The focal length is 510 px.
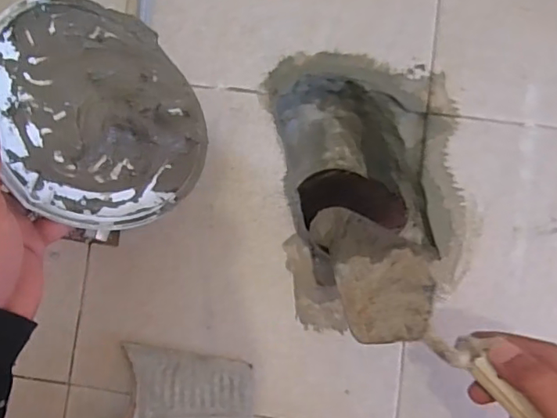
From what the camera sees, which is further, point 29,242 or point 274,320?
point 274,320

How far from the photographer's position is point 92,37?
14.01 inches

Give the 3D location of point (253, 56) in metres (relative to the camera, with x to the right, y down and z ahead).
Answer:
(-0.027, -0.149, 0.510)

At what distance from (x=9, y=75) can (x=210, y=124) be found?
0.725 feet

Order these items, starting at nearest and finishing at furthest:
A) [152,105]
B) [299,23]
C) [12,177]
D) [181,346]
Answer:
[12,177] < [152,105] < [181,346] < [299,23]

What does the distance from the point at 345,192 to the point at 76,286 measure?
38.1 centimetres

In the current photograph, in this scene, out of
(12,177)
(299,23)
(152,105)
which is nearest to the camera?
(12,177)

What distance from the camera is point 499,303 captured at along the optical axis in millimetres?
526

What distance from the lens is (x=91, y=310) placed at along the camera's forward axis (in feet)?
1.507

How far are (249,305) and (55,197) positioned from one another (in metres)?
0.235

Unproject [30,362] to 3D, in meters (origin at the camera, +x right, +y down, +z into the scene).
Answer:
(-0.229, 0.143, 0.440)

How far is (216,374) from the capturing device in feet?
1.509

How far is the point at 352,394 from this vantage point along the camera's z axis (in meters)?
0.493

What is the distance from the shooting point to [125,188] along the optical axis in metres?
0.333

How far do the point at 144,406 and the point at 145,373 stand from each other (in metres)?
0.028

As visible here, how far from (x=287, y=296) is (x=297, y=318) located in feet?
0.074

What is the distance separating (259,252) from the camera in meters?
0.488

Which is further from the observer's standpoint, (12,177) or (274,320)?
(274,320)

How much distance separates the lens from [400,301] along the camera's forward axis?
0.388m

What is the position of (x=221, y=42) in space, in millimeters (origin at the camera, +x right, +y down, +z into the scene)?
(-59, -165, 509)

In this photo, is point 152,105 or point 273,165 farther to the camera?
point 273,165

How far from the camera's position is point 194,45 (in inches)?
19.73

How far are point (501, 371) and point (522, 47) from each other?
1.040 ft
